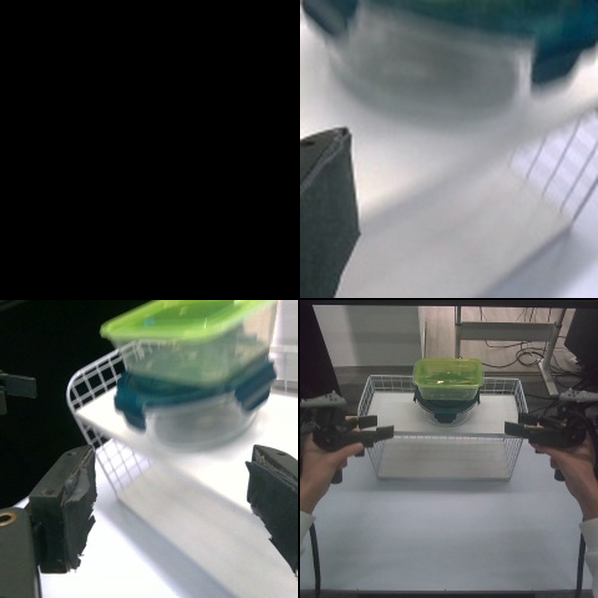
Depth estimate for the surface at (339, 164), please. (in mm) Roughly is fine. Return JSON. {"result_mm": 100}
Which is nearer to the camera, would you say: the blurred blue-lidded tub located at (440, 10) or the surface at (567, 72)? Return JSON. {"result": "blurred blue-lidded tub located at (440, 10)"}
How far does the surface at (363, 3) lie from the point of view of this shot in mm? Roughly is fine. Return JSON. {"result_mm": 196}
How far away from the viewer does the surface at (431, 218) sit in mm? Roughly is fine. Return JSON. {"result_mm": 451}
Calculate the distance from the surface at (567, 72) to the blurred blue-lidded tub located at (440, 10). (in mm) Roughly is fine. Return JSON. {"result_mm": 74}
